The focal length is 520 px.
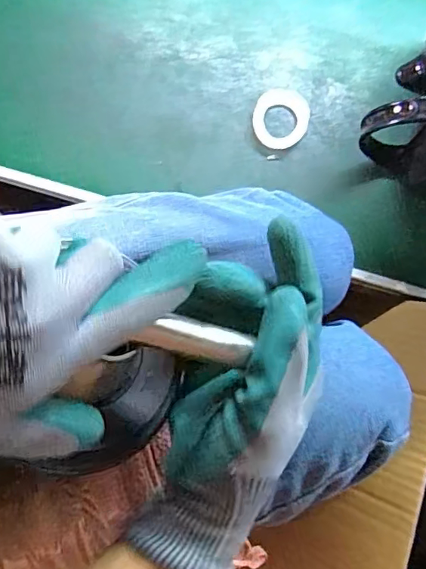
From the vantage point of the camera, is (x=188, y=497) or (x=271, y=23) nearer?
(x=188, y=497)

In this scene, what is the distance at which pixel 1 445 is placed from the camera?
20.7 centimetres

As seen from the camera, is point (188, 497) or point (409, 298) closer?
point (188, 497)

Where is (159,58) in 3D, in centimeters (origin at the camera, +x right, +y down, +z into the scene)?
(-5.7, -24.0, 52.8)

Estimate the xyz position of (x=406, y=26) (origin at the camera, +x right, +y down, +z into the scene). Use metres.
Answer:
(0.213, -0.284, 0.557)

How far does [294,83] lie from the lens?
53.3cm

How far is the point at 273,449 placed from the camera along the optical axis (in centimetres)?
26.0

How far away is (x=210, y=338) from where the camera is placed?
25.4cm

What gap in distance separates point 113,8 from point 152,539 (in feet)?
1.653

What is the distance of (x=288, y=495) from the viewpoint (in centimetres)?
35.5

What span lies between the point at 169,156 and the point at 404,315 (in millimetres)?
273

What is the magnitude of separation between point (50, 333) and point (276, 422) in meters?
0.120

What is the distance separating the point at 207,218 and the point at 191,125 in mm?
182

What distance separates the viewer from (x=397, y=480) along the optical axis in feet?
1.498

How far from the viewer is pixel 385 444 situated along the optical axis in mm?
355

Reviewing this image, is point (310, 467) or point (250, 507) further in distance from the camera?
point (310, 467)

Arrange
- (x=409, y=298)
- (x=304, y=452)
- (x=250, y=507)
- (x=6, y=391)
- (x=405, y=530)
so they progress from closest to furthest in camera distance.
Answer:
(x=6, y=391), (x=250, y=507), (x=304, y=452), (x=405, y=530), (x=409, y=298)

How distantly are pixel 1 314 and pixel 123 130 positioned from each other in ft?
1.262

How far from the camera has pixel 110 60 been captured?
52.6 cm

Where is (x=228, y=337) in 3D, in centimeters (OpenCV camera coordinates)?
(0.7, 2.5, 25.8)

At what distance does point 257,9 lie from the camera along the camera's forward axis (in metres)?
0.541

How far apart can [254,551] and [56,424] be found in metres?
0.254

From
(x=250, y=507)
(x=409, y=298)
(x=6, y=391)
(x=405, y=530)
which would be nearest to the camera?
(x=6, y=391)
